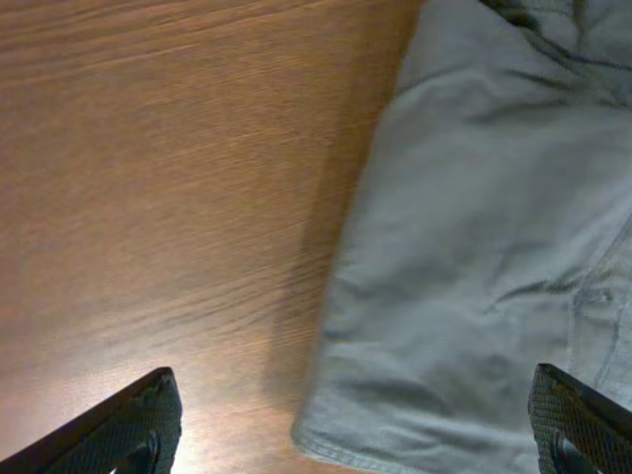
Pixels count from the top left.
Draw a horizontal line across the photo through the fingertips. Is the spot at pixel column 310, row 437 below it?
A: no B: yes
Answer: B
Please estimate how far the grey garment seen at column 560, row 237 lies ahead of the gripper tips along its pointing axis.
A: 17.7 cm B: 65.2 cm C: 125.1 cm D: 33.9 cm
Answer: A
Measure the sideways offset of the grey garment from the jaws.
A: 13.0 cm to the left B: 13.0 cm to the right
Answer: B
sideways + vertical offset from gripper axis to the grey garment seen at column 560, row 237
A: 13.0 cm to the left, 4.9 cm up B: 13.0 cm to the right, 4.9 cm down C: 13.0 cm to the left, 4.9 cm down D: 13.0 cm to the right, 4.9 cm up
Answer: B
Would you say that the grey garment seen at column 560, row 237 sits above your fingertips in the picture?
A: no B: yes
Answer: B
